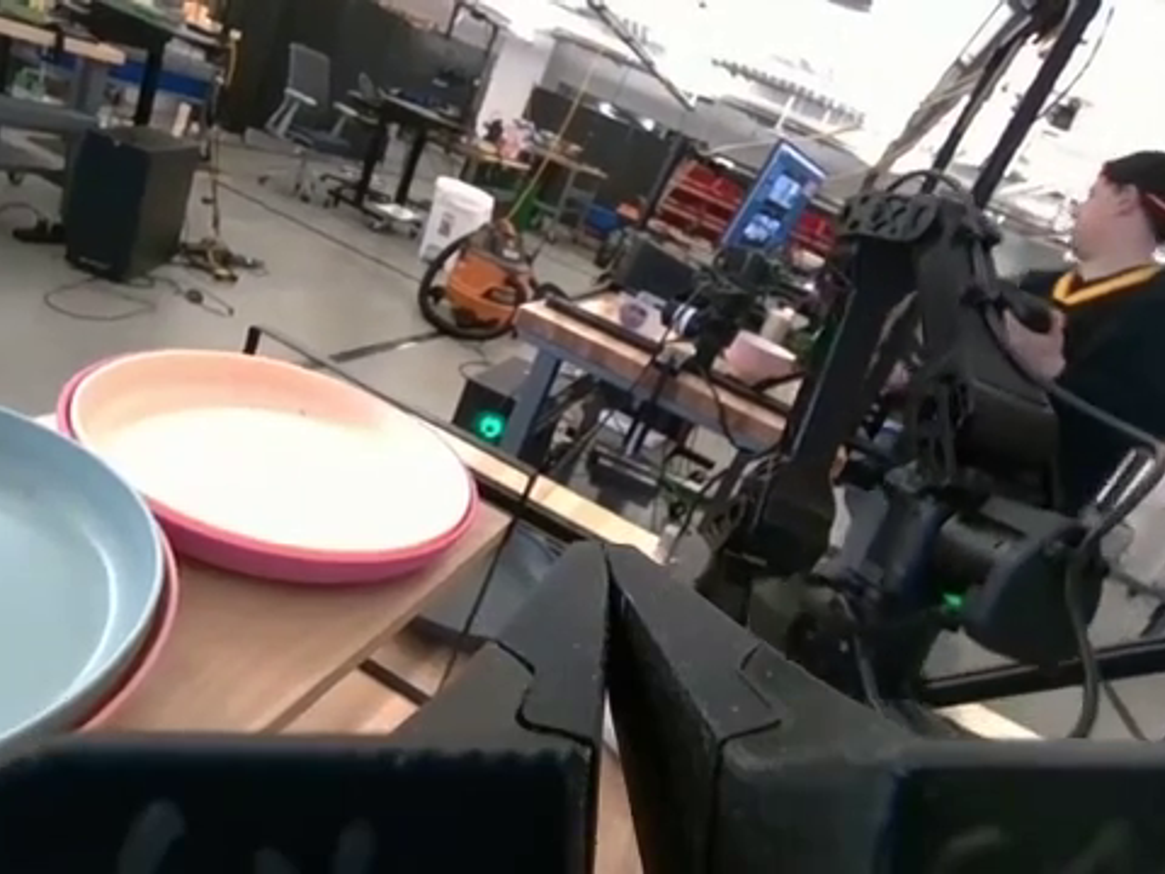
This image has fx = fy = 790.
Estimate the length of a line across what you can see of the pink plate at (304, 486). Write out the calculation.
True span ≈ 18.2 cm
Edge pixels: (59, 416), (469, 519)
Span in the image = sqrt((469 - 59)^2 + (519 - 416)^2) = 423 px
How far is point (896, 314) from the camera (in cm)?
64.1
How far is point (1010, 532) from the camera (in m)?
0.410
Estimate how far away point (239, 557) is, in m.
0.301
